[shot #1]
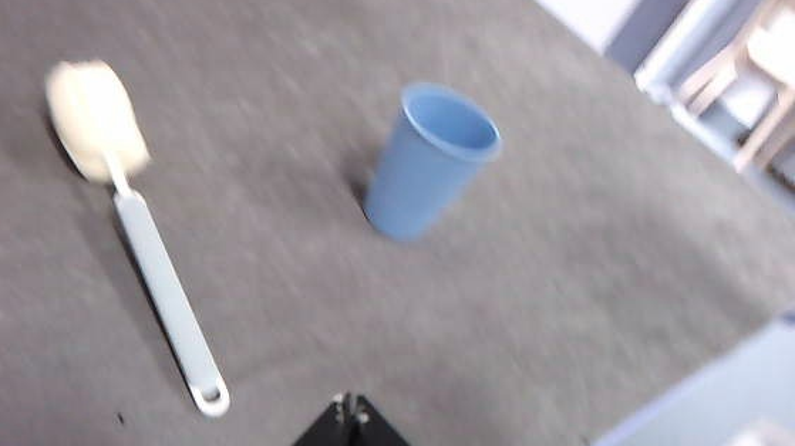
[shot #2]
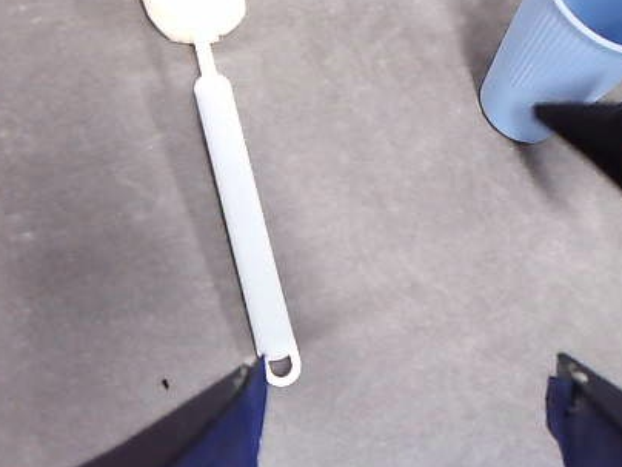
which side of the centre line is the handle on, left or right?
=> left
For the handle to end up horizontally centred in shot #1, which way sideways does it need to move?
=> right
